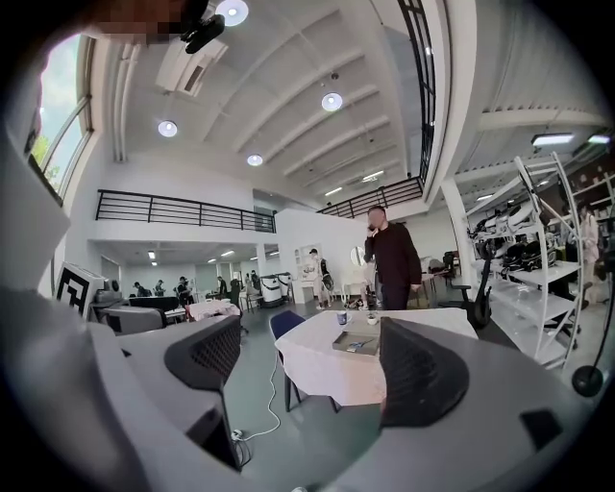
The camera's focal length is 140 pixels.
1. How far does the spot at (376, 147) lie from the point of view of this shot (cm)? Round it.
approximately 572 centimeters
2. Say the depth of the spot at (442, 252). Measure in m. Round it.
approximately 4.54 meters
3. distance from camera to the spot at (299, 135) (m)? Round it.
approximately 5.02 meters
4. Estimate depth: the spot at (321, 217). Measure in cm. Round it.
approximately 476 centimeters
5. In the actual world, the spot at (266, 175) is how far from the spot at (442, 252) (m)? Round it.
approximately 8.31 meters
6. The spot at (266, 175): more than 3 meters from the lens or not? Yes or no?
yes
